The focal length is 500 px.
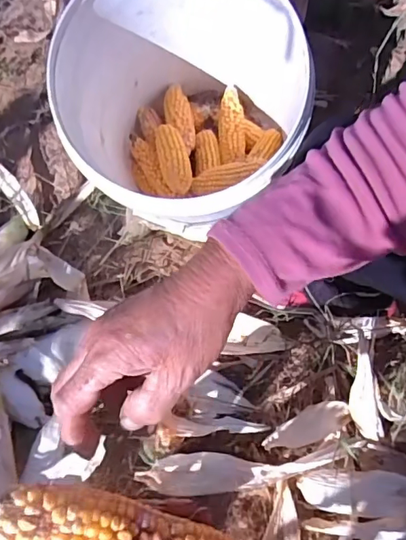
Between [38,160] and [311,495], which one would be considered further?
[38,160]

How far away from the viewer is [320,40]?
1006 millimetres

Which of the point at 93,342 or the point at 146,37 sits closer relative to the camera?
the point at 93,342

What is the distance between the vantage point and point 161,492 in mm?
749

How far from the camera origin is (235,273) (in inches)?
11.75

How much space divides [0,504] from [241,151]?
2.249 ft

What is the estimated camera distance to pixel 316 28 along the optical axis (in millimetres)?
1041

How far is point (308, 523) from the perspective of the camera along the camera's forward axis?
708 mm

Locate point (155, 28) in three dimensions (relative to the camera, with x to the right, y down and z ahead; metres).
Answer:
(-0.062, -0.340, 0.724)

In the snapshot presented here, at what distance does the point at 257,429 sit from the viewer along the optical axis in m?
0.76

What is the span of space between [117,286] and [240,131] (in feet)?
1.12

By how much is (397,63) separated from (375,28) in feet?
0.28

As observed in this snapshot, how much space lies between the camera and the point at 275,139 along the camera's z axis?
84.4 cm

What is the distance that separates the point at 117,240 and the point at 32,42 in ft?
1.63

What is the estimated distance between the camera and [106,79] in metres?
0.73

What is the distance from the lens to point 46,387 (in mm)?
830

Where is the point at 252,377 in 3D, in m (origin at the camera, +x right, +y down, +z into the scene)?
(0.084, 0.176, 0.804)

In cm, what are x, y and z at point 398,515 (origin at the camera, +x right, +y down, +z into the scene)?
(26.5, 33.2, 64.1)

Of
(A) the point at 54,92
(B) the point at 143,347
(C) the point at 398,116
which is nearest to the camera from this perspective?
(B) the point at 143,347

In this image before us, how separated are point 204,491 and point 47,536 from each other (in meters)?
0.54

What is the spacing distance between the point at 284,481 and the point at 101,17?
26.95 inches

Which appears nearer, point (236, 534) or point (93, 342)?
point (93, 342)

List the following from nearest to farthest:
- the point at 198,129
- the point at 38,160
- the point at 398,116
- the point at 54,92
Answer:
the point at 398,116 < the point at 54,92 < the point at 198,129 < the point at 38,160
